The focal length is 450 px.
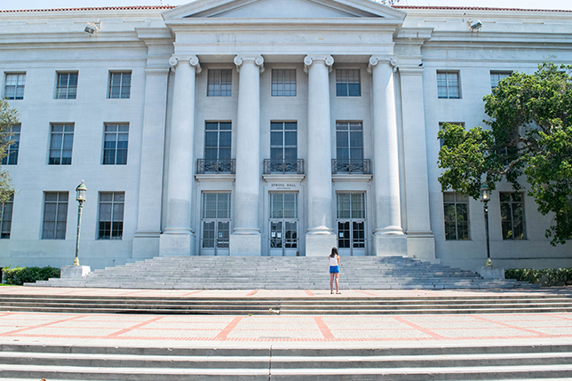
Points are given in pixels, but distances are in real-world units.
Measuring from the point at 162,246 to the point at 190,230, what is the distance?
1780mm

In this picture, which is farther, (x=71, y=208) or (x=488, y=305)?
(x=71, y=208)

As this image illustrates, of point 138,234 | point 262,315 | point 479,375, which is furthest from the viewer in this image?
point 138,234

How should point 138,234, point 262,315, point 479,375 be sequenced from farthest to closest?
point 138,234 → point 262,315 → point 479,375

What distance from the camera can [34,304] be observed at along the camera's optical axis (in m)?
15.0

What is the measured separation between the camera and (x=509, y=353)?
853 centimetres

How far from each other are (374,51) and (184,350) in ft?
74.2

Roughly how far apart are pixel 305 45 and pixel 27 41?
58.5ft

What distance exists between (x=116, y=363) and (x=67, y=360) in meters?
0.91

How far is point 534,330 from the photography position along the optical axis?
10.5 m

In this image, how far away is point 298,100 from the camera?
2797 cm

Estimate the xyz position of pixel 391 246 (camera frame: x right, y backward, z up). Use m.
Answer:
(5.80, -24.77, -3.08)

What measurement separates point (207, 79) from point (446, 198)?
1654 cm

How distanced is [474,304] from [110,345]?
38.3ft

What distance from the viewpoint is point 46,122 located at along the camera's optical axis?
92.0 feet

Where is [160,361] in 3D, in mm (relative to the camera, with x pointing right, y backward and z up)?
(-2233, -8054, -3043)

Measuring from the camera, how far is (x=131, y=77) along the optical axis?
92.4ft

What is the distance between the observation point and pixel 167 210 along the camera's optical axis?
25.8m

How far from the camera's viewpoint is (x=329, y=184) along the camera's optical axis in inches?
1013

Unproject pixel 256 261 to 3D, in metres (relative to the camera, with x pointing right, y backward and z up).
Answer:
(-1.50, -22.72, -3.58)

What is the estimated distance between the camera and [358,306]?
14.5m

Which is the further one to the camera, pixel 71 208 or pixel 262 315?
pixel 71 208

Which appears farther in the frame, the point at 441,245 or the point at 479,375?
the point at 441,245
